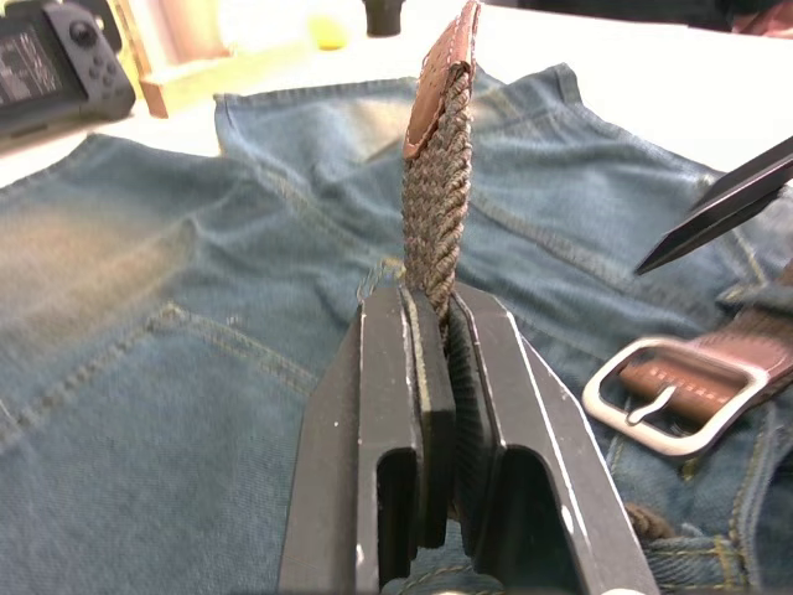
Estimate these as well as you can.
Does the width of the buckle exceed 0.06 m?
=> No.
